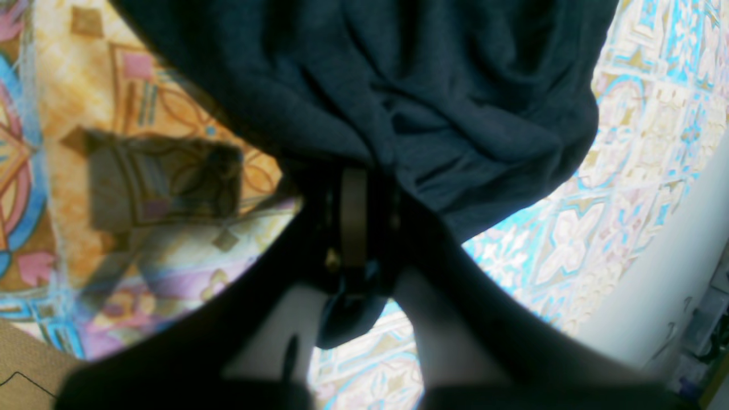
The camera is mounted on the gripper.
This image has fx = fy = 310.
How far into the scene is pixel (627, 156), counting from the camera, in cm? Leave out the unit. 26.1
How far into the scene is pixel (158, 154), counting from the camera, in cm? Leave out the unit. 10.0
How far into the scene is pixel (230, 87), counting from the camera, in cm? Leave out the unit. 9.2
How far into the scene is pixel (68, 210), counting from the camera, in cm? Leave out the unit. 9.4
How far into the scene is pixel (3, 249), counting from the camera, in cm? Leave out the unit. 8.9
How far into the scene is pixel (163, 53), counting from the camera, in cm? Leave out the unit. 9.1
